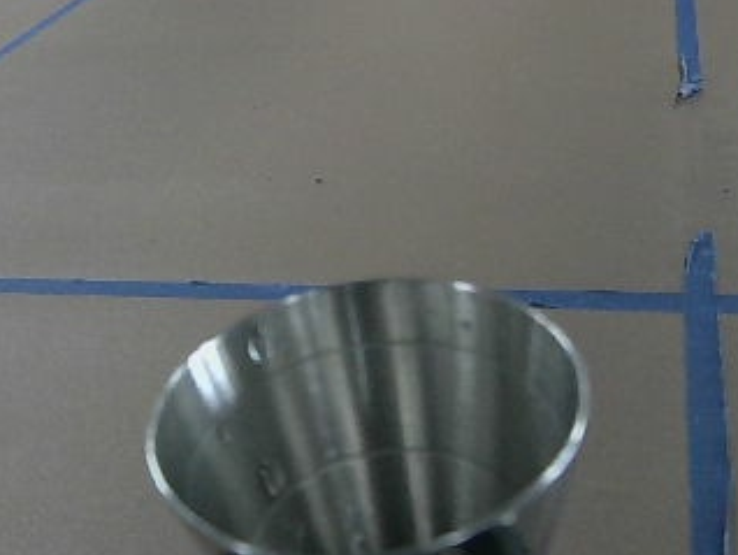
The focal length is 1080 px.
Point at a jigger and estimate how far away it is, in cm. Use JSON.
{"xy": [365, 449], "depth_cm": 13.8}
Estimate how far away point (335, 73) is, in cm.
54.9
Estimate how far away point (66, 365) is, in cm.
34.3
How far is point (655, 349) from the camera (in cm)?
30.7
